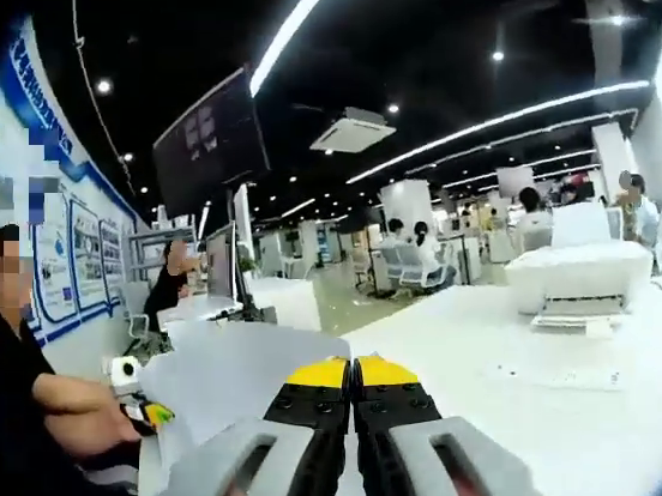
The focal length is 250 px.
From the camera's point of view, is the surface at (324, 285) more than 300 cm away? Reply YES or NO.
YES

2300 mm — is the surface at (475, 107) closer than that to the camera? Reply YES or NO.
NO

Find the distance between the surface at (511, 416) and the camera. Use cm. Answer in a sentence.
Measured from the camera, the surface at (511, 416) is 21.5 cm away.

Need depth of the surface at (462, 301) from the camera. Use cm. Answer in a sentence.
The surface at (462, 301) lies at roughly 78.2 cm from the camera.

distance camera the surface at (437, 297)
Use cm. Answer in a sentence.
The z-distance from the camera to the surface at (437, 297) is 90.0 cm.

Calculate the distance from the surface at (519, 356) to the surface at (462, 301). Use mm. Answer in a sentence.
A straight line from the surface at (519, 356) to the surface at (462, 301) would be 450 mm long.

